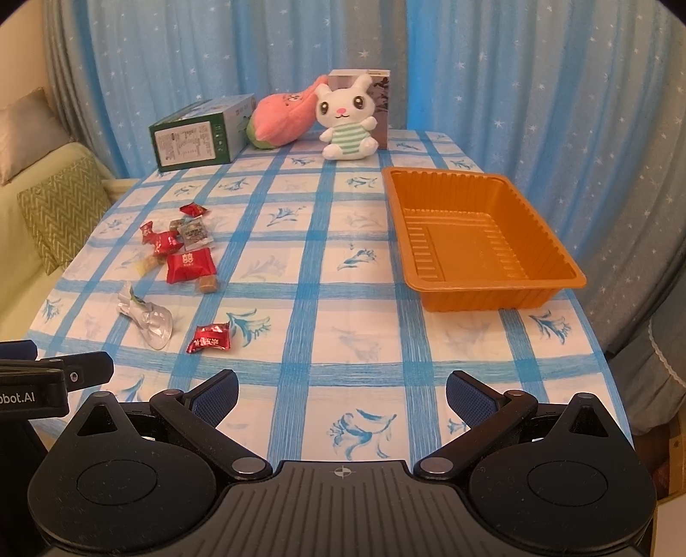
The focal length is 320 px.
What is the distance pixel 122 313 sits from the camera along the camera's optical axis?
35.3 centimetres

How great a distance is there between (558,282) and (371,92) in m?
0.550

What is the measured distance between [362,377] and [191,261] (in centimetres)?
26.4

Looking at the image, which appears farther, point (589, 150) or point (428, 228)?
point (589, 150)

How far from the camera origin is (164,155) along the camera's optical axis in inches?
25.10

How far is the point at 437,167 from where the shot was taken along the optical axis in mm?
621

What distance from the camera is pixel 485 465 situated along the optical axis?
54mm

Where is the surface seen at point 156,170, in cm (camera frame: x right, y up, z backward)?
(-48.2, 32.9, -68.8)

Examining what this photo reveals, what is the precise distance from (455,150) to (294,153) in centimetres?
39.4

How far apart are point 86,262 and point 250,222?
12.52 inches

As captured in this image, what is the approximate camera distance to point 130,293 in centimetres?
34.3

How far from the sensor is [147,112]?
3.260ft

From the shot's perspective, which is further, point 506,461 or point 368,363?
point 368,363

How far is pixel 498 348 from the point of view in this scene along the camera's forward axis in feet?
1.015

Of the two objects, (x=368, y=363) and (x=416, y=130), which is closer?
(x=368, y=363)

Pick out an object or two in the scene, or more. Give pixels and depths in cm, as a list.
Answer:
- pink plush [283,118]: 64.6 cm
- green box [197,137]: 61.2 cm
- red candy [209,338]: 31.2 cm
- silver pouch [143,315]: 32.5 cm
- red square packet [188,265]: 38.1 cm
- white rabbit toy [347,122]: 58.3 cm

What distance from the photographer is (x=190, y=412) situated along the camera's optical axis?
0.075 metres

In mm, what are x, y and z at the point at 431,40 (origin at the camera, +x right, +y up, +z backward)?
(245, 707, -652)
